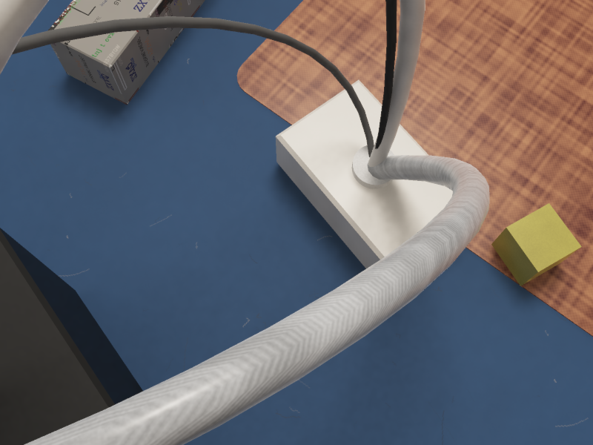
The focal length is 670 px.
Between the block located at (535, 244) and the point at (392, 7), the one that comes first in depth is the point at (392, 7).
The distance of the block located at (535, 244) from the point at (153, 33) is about 239mm.
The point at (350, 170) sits 340mm from the camera.
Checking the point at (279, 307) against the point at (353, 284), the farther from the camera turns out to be the point at (279, 307).
